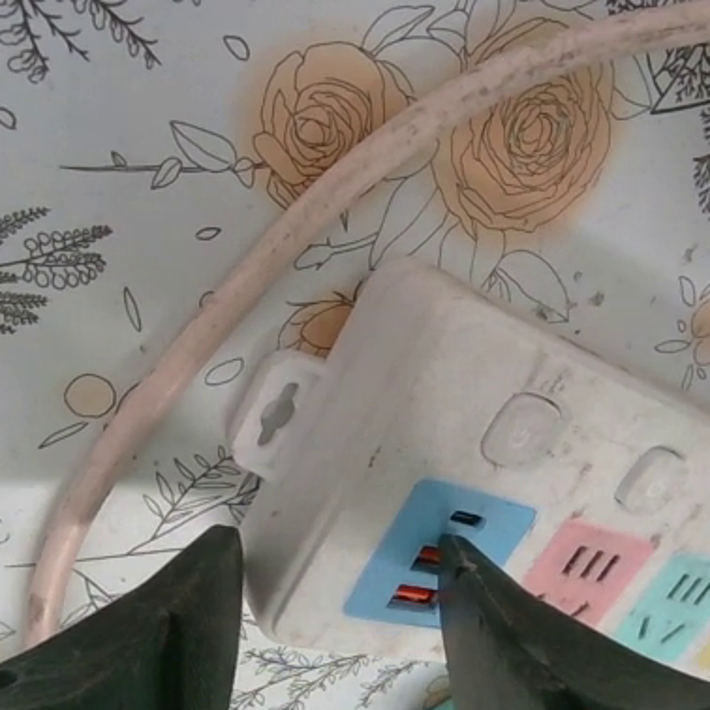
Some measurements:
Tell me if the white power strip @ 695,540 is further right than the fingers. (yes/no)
Yes.
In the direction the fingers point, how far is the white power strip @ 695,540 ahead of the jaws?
Roughly 2 centimetres ahead of the tips.
